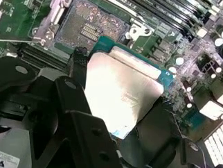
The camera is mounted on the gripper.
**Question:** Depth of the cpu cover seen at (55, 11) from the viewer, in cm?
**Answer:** 26

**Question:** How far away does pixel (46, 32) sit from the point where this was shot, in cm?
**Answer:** 27

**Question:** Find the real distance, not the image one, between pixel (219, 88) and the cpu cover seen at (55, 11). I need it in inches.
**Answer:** 7

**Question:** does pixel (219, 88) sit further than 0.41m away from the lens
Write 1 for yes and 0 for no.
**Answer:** 0

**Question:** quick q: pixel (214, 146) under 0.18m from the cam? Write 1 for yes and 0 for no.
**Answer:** 0

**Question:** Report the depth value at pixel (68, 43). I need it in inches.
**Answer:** 11

